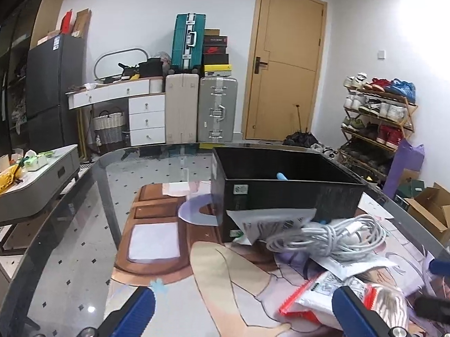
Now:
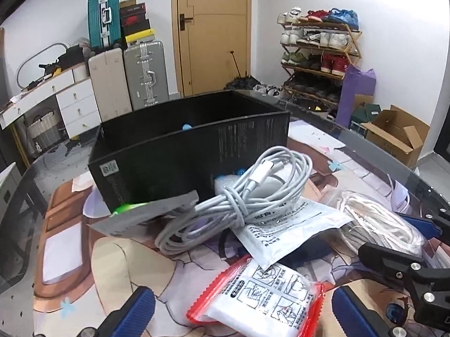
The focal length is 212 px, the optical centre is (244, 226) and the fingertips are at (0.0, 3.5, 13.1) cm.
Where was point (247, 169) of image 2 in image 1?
[330, 221]
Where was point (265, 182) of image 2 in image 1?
[352, 235]
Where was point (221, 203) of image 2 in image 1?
[322, 234]
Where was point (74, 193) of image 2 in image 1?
[166, 196]
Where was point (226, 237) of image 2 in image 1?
[308, 265]
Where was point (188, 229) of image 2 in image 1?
[293, 240]
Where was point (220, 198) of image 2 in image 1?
[323, 231]
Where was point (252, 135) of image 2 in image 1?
[339, 197]
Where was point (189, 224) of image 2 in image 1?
[295, 237]
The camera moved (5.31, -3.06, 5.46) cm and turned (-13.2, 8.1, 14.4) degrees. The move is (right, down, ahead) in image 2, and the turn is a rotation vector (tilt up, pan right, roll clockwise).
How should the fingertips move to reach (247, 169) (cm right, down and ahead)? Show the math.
Match in image 1: (330, 221)
Lens distortion: too large to triangulate
Depth by eye ≈ 19.5 cm
Right of the camera ≈ 0.2 cm
Down from the camera ≈ -5.4 cm
Offset = (right, down, depth) - fingertips = (0.2, -5.4, 19.5) - (0.0, 3.5, 13.1) = (0.2, -8.9, 6.4) cm
Between the fingers? no
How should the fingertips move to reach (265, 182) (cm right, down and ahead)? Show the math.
Match in image 1: (352, 235)
Lens distortion: too large to triangulate
Depth by eye ≈ 15.5 cm
Right of the camera = (x - centre x) × depth / focal length = (265 - 244) × 15.5 / 212 = 1.5 cm
Down from the camera = (y - centre y) × depth / focal length = (182 - 226) × 15.5 / 212 = -3.2 cm
Offset = (right, down, depth) - fingertips = (1.5, -3.2, 15.5) - (0.0, 3.5, 13.1) = (1.5, -6.7, 2.4) cm
Between the fingers? no
